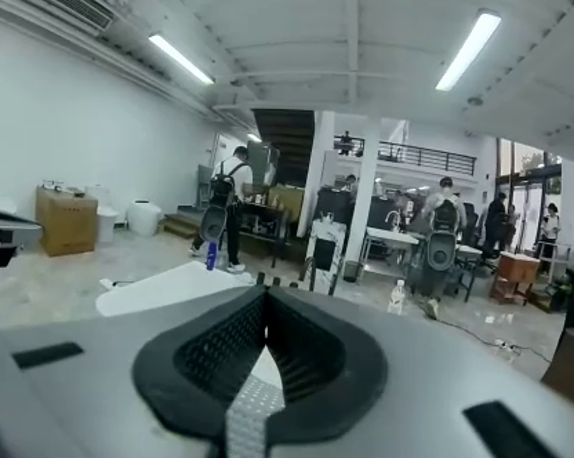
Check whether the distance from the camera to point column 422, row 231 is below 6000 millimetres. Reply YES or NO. YES
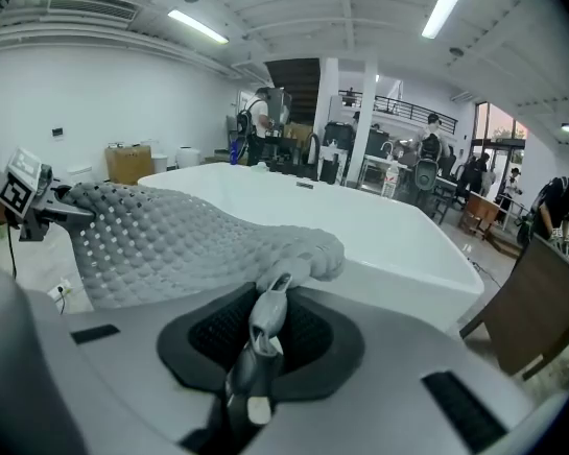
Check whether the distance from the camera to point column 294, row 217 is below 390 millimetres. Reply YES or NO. NO
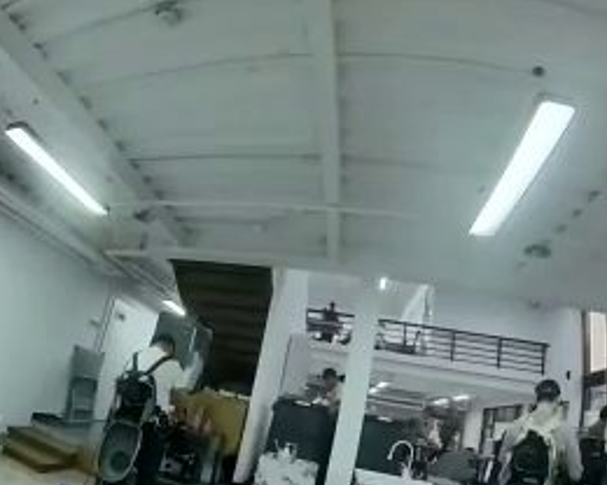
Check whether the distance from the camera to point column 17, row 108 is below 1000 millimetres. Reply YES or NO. NO
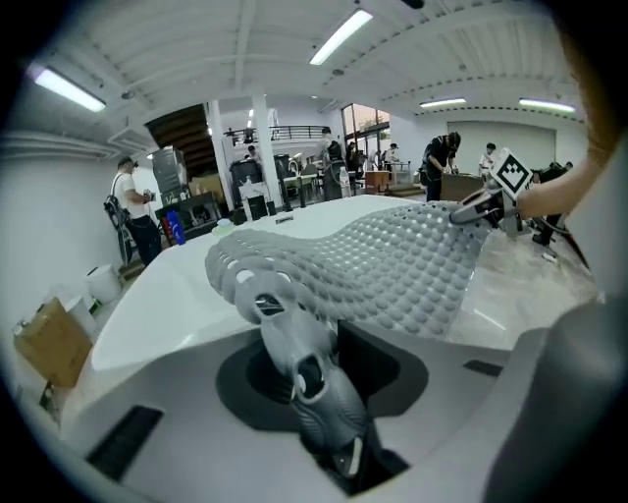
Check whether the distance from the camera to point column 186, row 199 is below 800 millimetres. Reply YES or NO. NO
